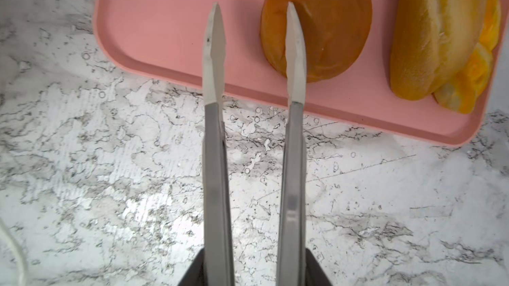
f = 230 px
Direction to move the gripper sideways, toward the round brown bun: right.
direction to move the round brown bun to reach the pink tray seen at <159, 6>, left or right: left
